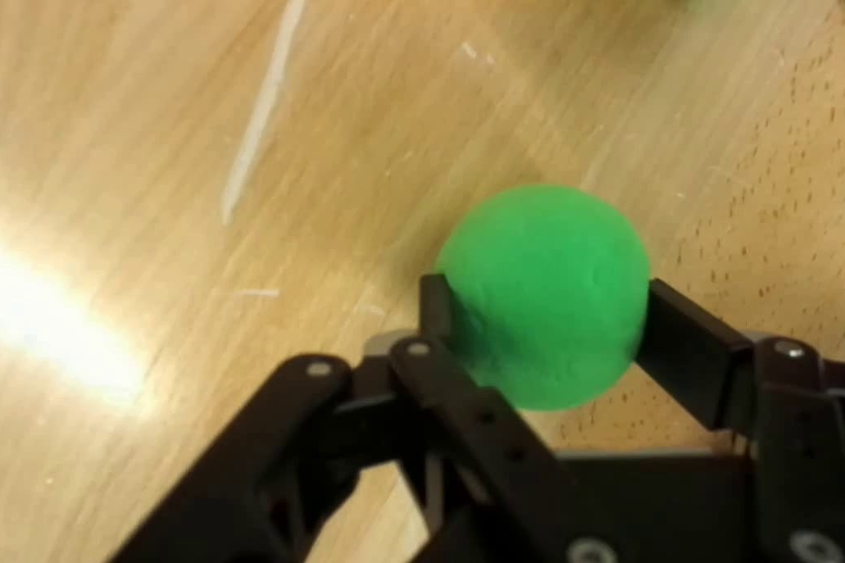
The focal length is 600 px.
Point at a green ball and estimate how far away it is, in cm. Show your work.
Position in the image: (542, 265)
Opposite edges: (527, 186), (568, 407)
Size in the image = sqrt((568 - 527)**2 + (407 - 186)**2) = 225 px
Real size ~ 5.9 cm
Distance from the camera = focal length * real size / size in the image = 600 * 5.9 / 225 = 15.7 cm
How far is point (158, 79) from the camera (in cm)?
15.6
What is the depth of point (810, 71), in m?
0.19
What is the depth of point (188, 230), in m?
0.17
